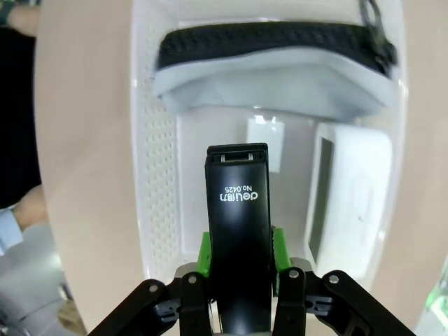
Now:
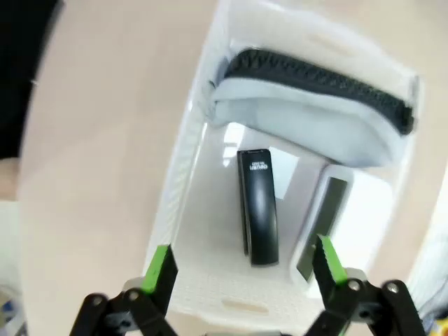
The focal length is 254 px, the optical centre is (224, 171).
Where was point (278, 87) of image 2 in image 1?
[198, 63]
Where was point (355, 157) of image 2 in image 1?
[341, 109]
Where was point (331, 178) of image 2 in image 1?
[322, 139]
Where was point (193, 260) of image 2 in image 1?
hidden
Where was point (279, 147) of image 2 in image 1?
[259, 116]
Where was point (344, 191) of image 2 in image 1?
[330, 153]
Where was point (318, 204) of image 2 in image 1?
[316, 171]
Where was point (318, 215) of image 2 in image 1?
[316, 183]
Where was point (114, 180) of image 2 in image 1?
[116, 188]
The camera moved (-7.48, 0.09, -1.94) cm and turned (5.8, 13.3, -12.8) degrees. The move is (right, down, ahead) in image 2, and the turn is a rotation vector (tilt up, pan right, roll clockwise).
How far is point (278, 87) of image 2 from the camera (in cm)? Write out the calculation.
Match in image 1: (198, 63)
Lens distortion: too large to triangulate
Depth ≈ 16.9 cm
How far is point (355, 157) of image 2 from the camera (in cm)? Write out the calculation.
Match in image 1: (341, 109)
Lens distortion: too large to triangulate
Depth ≈ 23.3 cm
